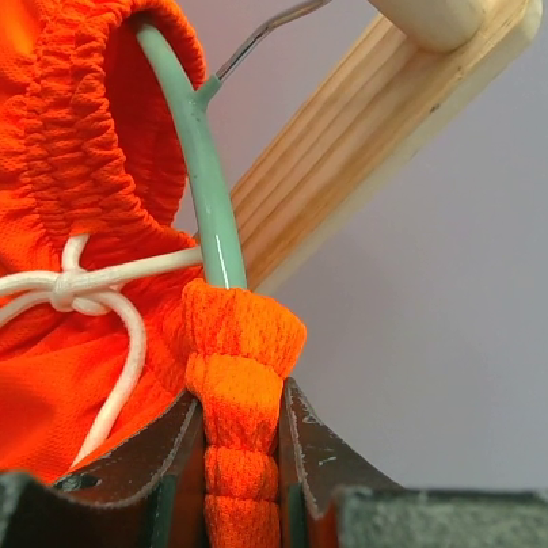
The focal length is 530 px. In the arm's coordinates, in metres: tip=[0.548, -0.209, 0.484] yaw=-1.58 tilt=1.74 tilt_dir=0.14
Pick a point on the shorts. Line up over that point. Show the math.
Shorts: at (240, 361)
Spot straight below the gripper: (251, 386)
Gap right in the image ≈ -0.014 m
Gap up in the image ≈ -0.012 m (as if seen from straight overhead; perspective puts the point's pixel above the landing spot)
Image right, in the arm's axes = (cos(yaw), sin(yaw)) = (cos(-1.58), sin(-1.58)) = (-0.009, -1.000)
Image up, in the arm's axes = (-sin(yaw), cos(yaw)) = (1.000, -0.009)
Move = gap right · image right + gap up · image up = -0.014 · (-0.009, -1.000) + (-0.012) · (1.000, -0.009) = (-0.012, 0.014) m
New position = tip + move = (0.548, -0.209) + (-0.012, 0.014) = (0.536, -0.195) m
Length of the move = √((-0.012)² + 0.014²) = 0.018 m
Lined up already (within 0.02 m)? 0.018 < 0.02, so yes
